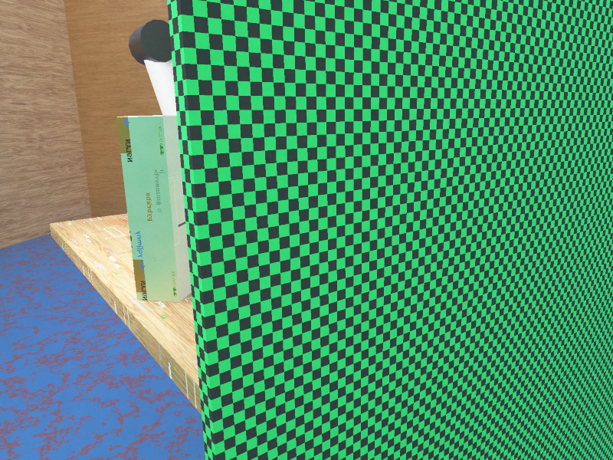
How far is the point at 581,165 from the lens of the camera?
23.33 inches

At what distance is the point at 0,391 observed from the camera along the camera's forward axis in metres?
1.640

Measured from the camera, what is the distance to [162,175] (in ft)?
1.670

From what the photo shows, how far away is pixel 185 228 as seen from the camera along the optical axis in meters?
0.551

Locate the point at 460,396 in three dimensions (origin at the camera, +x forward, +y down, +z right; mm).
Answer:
(517, 185, 171)

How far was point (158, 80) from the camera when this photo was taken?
0.992 metres

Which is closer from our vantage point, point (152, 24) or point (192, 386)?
point (192, 386)

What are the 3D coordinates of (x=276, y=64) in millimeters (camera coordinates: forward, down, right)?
(311, -111, -20)

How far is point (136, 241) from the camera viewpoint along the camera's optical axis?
1.751ft

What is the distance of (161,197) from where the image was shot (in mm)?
515

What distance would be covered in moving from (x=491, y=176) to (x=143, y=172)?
14.62 inches

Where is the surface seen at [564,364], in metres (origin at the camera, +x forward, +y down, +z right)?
(0.666, 0.193, 0.369)

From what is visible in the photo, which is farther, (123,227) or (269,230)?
(123,227)

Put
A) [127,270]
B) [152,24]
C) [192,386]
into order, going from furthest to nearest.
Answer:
[152,24], [127,270], [192,386]

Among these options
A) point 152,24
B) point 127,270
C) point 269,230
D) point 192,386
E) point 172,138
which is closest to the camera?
point 269,230

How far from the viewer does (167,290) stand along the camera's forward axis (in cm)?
54.1

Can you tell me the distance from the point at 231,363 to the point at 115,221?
2.545 ft

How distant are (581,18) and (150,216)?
538mm

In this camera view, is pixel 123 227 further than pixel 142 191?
Yes

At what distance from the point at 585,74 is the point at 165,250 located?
536mm

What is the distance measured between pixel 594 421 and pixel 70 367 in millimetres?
1731

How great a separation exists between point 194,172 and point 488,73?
31.2cm

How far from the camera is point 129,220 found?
0.529m
